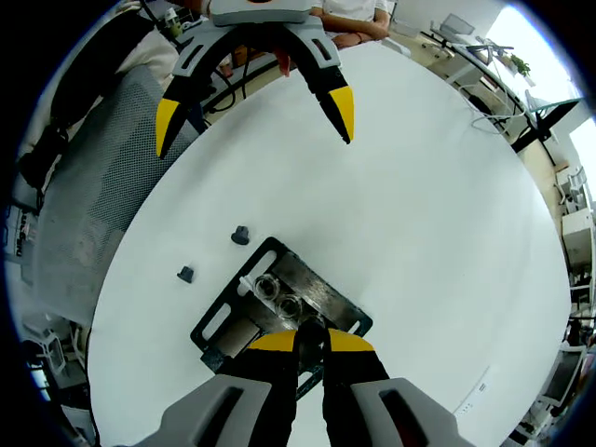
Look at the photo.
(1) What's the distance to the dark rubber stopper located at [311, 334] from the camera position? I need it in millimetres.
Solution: ~116 millimetres
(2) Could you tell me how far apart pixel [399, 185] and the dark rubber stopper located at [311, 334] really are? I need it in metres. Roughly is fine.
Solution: ~0.19 metres
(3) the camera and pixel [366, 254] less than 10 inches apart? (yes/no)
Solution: yes
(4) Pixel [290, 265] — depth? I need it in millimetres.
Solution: ~150 millimetres
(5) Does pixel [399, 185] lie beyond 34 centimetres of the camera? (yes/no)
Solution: no
